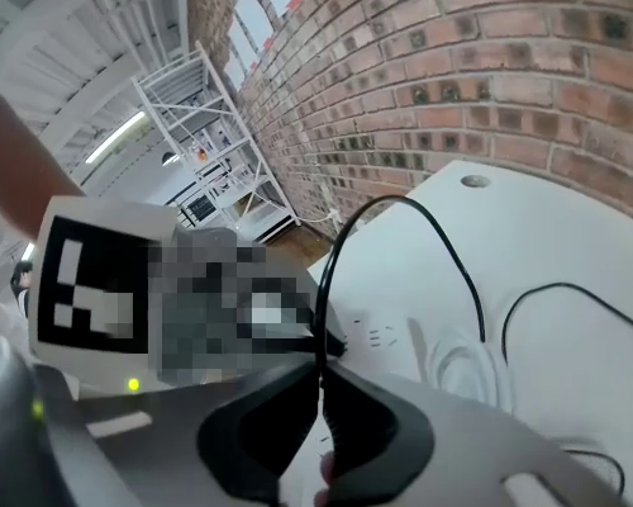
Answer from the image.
1. Find the distance between the spot at (210, 299) and the camera.
Roughly 0.10 m
2. Estimate depth: the spot at (458, 131).
Roughly 0.33 m
3. What is the depth value of the spot at (269, 195)?
Roughly 2.57 m
4. How far from the camera would you say the spot at (290, 306) is?
Roughly 0.14 m
5. Could you estimate how far the spot at (472, 263) is from the camera?
Roughly 0.18 m
6. The spot at (374, 133): more than 0.4 m from the lens or not? (yes/no)
Yes
7. does the camera sit more than 1 m from the spot at (341, 96)
(yes/no)
No
